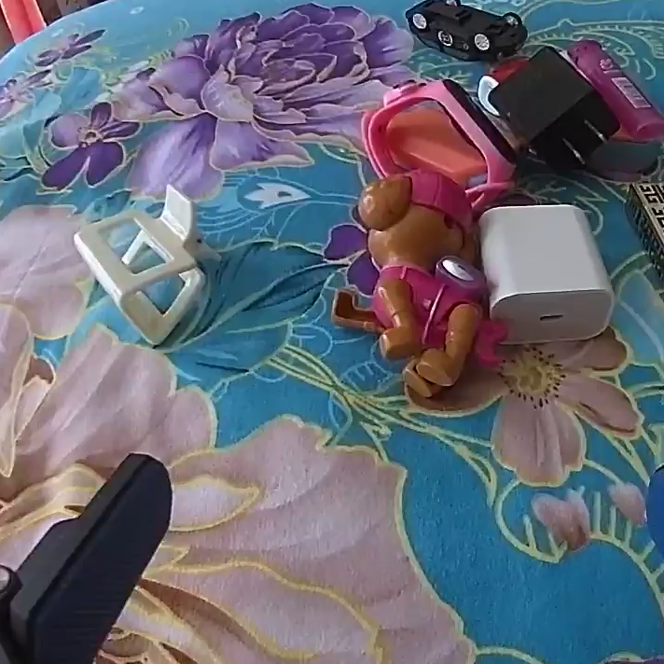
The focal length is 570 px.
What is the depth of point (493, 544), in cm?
14.9
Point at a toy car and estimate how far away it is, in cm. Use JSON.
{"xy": [443, 23], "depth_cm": 30.7}
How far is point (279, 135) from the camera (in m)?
0.283
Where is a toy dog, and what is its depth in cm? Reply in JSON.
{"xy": [428, 313], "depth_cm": 17.8}
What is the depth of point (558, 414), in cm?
17.4
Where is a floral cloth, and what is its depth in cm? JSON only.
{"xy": [396, 621], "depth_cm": 13.8}
